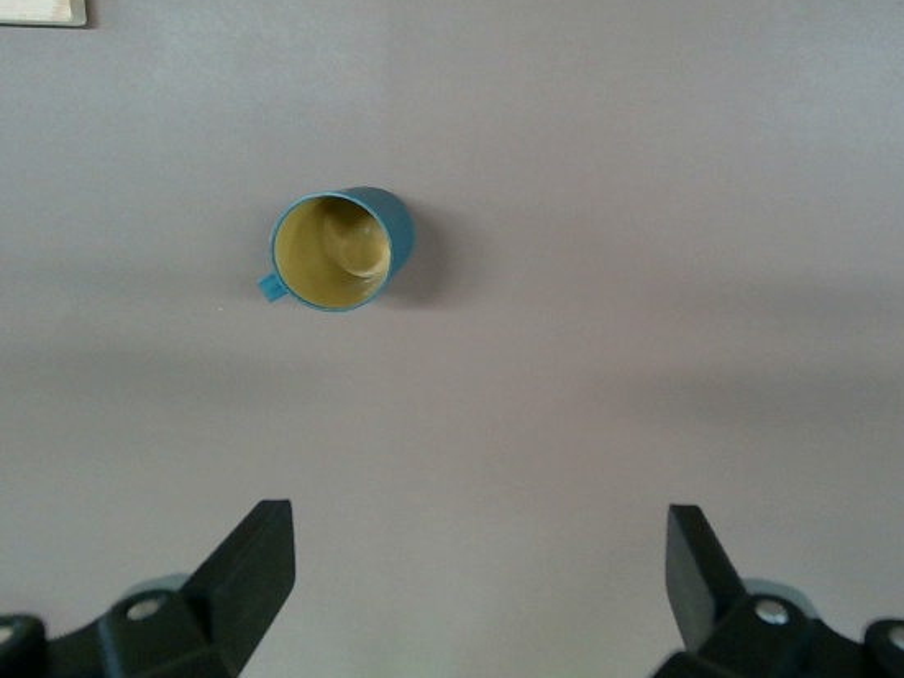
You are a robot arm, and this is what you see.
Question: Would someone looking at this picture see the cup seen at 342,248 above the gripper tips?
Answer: Yes.

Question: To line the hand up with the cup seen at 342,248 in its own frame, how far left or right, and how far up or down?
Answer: Move 13.7 centimetres left and 4.9 centimetres up.

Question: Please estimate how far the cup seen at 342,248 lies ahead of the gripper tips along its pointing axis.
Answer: Roughly 35.8 centimetres ahead of the tips.

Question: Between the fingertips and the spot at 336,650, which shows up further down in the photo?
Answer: The spot at 336,650 is further down in the photo.

